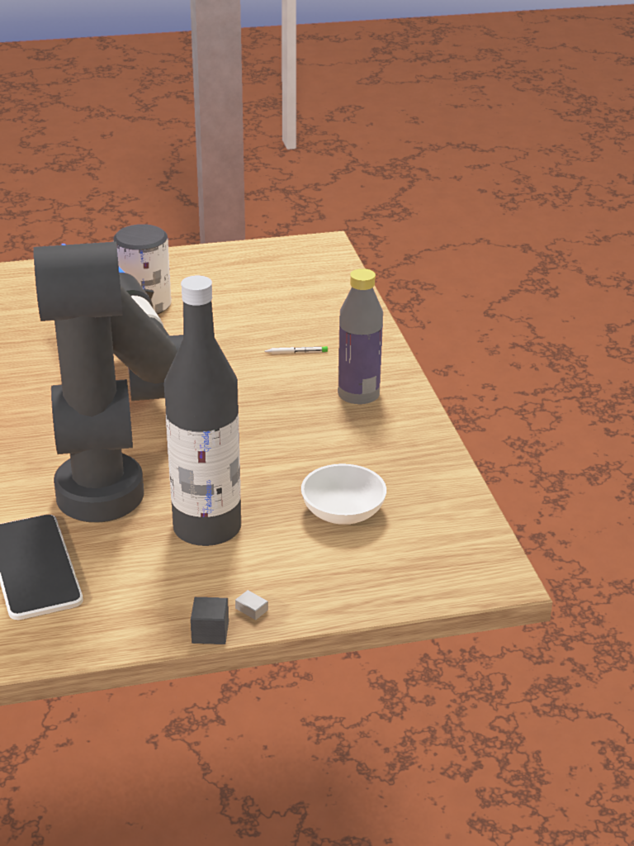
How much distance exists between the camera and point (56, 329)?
136.9 cm

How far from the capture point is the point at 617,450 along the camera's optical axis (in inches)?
127.88

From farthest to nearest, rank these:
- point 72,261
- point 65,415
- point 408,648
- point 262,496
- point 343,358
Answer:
point 408,648, point 343,358, point 262,496, point 65,415, point 72,261

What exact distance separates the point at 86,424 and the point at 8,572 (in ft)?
0.57

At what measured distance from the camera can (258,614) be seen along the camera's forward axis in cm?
135.4

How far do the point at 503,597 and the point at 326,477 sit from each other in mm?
258

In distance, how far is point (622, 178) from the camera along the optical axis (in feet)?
15.13

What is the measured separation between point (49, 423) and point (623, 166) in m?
3.48

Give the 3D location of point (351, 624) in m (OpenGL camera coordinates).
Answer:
(0.035, -0.203, -1.351)

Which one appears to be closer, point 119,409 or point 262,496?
point 119,409

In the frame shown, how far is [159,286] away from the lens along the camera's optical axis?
6.069 feet

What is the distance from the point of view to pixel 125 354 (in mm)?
1484

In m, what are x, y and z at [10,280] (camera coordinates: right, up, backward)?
(-0.448, 0.208, -1.954)

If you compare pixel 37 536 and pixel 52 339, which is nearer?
pixel 37 536

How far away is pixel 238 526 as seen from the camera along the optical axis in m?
1.47

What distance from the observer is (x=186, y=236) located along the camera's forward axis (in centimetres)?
419.6

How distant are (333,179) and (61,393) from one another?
3.26 meters
